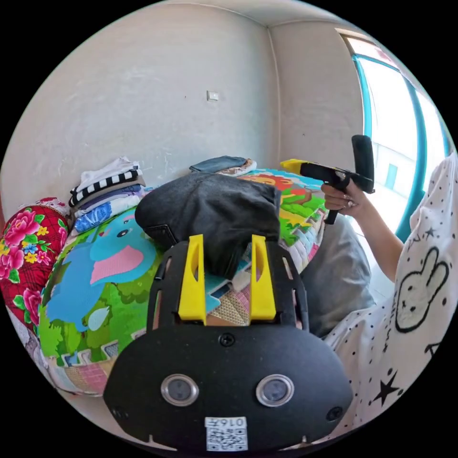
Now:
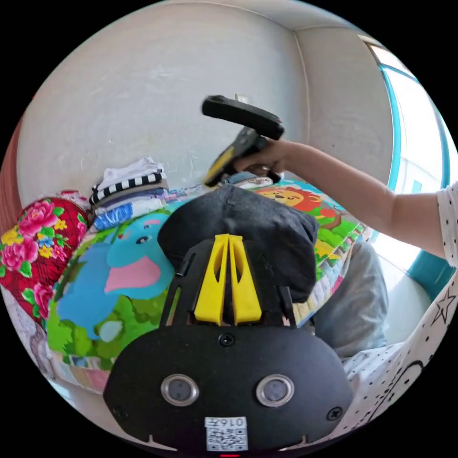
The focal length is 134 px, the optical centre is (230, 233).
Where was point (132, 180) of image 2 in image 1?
[110, 178]
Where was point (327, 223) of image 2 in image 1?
[298, 199]
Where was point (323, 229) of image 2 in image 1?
[294, 204]
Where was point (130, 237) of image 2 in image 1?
[111, 233]
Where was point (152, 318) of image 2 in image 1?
[137, 297]
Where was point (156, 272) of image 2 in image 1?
[139, 256]
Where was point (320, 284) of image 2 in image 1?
[295, 249]
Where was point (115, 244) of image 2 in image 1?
[97, 241]
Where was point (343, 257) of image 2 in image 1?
[315, 226]
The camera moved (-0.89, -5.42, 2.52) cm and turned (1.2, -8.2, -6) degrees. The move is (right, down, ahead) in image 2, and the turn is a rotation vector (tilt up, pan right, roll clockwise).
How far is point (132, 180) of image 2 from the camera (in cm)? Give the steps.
Same point in image 1: (110, 178)
Lens distortion: too large to triangulate
Depth ≈ 53.8 cm
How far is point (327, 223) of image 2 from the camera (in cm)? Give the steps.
Same point in image 1: (298, 199)
Lens distortion: too large to triangulate
Depth ≈ 41.1 cm
